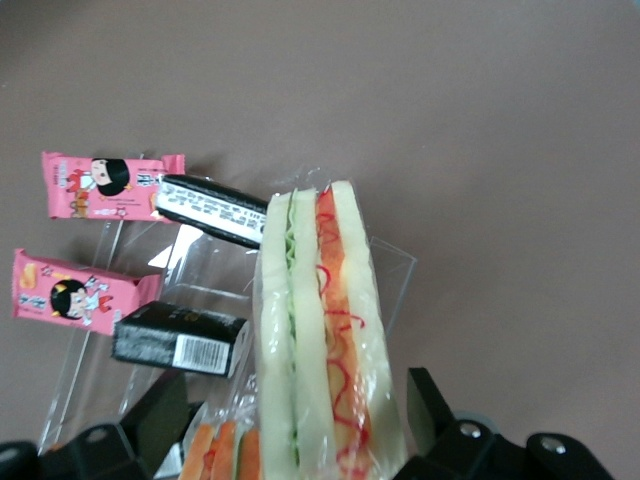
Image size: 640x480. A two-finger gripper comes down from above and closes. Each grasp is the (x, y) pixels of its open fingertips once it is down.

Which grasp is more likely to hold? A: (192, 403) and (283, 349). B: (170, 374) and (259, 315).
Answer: B

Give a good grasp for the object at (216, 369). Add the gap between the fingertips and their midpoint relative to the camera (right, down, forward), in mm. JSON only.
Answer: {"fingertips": [[185, 368], [196, 297]], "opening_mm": 52, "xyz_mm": [-92, 64, 264]}

